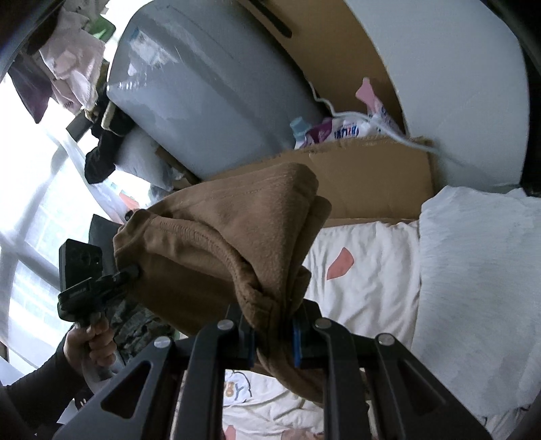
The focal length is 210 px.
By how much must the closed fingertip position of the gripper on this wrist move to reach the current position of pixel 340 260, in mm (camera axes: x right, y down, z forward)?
(151, 32, 319)

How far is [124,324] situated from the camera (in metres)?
0.647

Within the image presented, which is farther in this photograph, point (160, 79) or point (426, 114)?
point (160, 79)

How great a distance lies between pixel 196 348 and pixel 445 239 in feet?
1.098

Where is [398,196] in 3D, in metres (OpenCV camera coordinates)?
(0.249, -0.065, 0.356)

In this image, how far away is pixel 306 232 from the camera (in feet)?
0.358

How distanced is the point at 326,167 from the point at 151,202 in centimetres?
76.4

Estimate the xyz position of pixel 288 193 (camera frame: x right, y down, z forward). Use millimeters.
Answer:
(8, -20, 111)

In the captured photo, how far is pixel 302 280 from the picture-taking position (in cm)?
9.9

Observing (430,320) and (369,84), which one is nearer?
(430,320)

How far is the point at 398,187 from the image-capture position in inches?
13.26

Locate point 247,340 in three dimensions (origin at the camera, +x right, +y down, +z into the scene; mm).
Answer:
(-10, 43, 73)

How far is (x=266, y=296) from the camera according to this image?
88 mm

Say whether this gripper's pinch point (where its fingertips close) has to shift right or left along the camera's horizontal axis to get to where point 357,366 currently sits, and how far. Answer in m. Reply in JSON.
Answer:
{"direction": "right", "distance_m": 0.026}

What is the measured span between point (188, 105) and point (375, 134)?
0.465m

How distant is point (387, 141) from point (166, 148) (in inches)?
29.29

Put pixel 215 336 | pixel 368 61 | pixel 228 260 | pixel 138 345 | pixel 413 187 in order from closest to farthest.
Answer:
pixel 215 336
pixel 228 260
pixel 413 187
pixel 368 61
pixel 138 345

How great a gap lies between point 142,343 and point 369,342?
0.839m

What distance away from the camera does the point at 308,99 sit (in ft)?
1.884

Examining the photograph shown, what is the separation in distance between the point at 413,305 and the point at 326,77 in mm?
615

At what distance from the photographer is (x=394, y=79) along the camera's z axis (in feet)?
0.602

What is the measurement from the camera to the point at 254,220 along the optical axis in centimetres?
11.1

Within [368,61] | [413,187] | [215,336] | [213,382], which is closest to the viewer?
[213,382]

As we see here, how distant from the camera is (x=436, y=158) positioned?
0.245m

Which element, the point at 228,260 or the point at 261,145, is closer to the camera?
the point at 228,260

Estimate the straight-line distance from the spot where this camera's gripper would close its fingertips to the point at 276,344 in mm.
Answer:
48

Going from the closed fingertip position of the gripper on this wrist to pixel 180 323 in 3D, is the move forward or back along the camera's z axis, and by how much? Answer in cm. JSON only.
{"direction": "forward", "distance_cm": 3.0}
